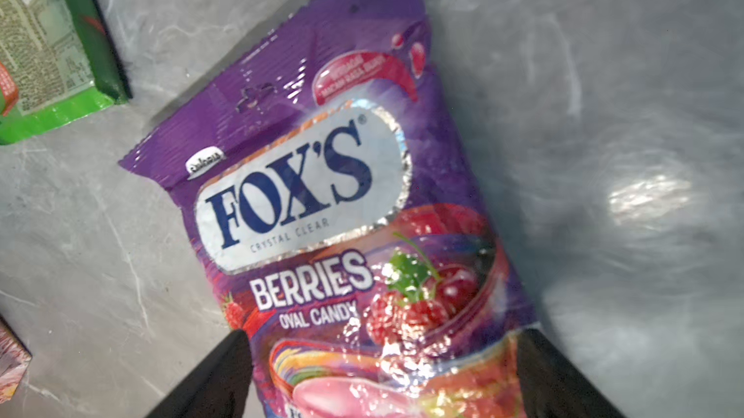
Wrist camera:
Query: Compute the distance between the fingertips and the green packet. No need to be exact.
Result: 21 centimeters.
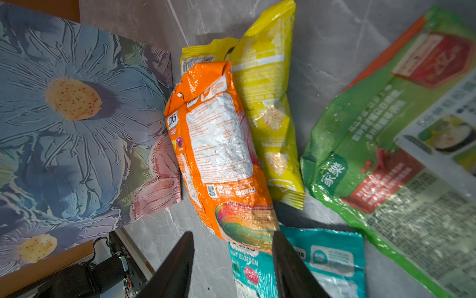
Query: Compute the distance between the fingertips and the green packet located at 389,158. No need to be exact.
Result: 11 centimeters.
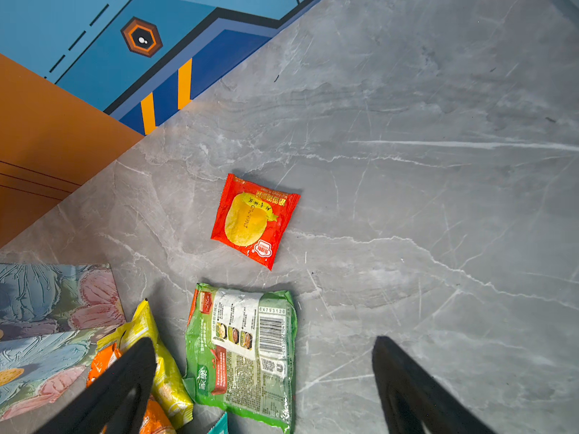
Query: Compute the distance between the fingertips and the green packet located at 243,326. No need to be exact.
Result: 19 centimeters.
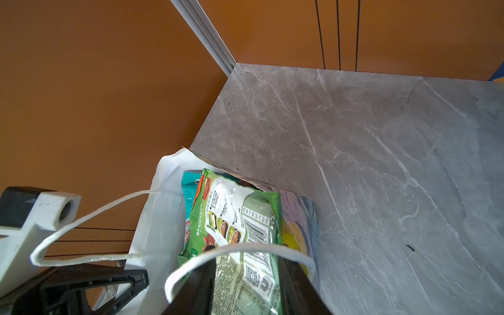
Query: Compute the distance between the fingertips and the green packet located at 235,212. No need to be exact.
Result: 6 centimeters.
